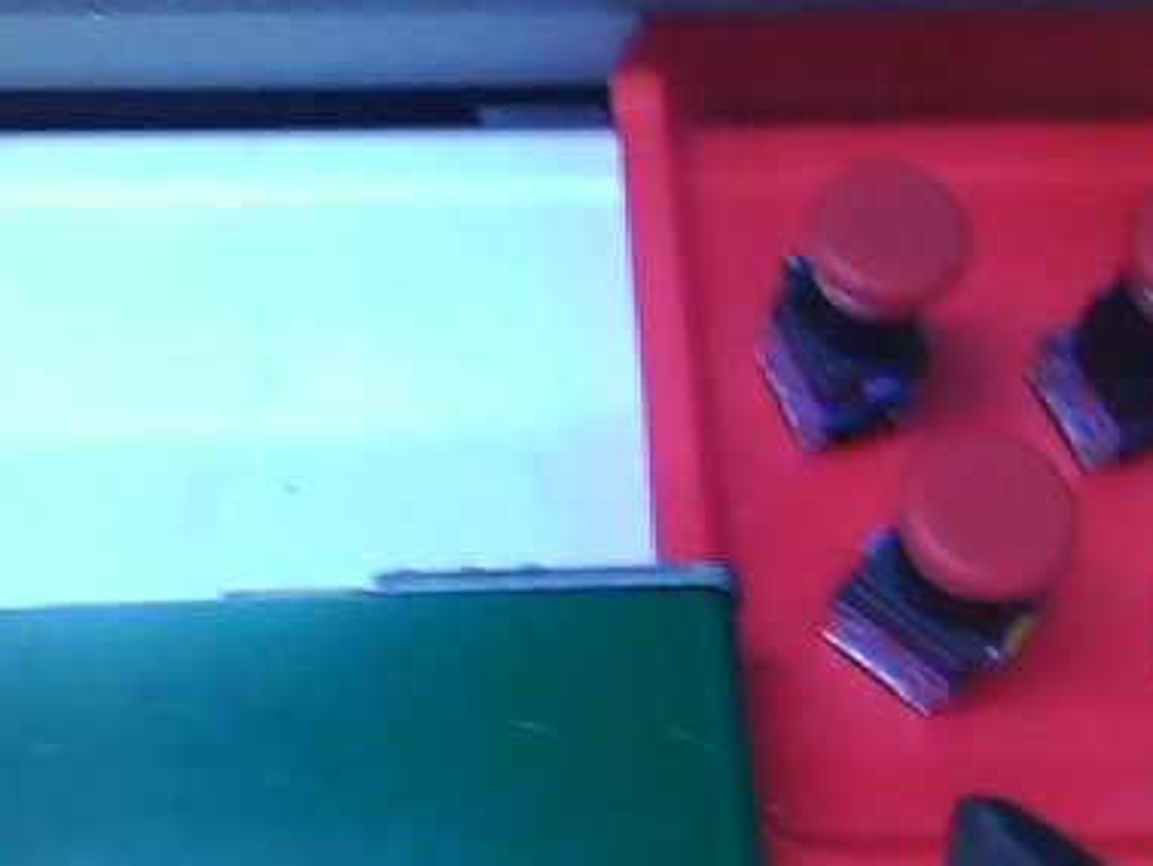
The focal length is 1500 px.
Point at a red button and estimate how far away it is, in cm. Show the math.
Position in the image: (883, 227)
Edges: (828, 183), (936, 291)
Size in the image = sqrt((936 - 828)^2 + (291 - 183)^2) = 153 px
Real size: about 3.5 cm
Distance from the camera = focal length * real size / size in the image = 1500 * 3.5 / 153 = 34.3 cm
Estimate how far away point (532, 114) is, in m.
0.456
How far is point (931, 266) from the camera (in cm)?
34.1
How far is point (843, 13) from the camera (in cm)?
40.5
